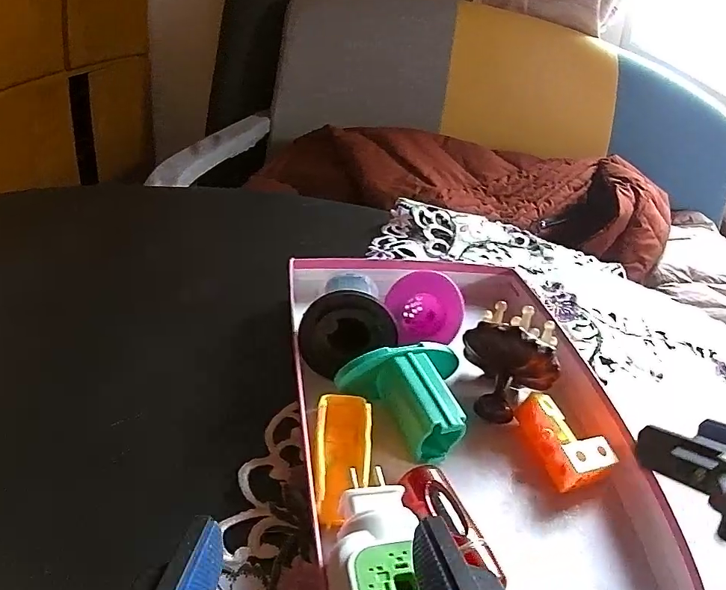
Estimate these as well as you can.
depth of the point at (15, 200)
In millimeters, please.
542 mm
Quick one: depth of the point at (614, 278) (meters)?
0.504 m
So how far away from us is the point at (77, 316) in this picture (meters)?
0.315 m
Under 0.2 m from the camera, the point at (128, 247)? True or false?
false
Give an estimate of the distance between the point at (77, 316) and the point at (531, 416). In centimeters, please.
33.6 cm
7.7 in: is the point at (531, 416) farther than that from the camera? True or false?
true
